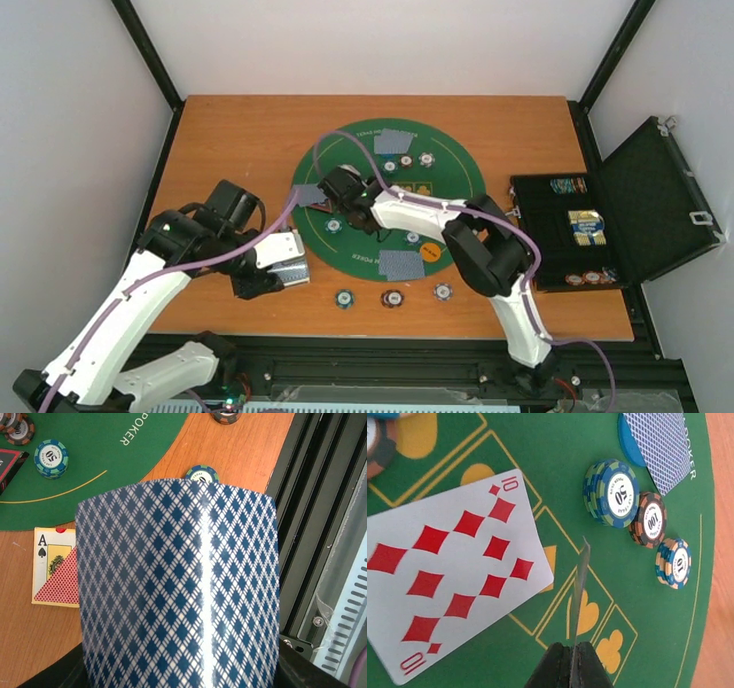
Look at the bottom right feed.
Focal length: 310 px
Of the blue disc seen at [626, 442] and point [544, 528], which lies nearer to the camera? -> Point [544, 528].
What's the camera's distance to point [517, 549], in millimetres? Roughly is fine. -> About 151 mm.
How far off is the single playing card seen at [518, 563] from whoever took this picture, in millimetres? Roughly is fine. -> About 152 mm.
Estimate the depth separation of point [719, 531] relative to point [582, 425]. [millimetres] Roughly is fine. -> About 157 mm.
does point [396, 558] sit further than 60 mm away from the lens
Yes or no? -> Yes.
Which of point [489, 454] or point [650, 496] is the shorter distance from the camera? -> Point [489, 454].
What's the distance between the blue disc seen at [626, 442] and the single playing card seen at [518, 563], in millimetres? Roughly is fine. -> About 115 mm.
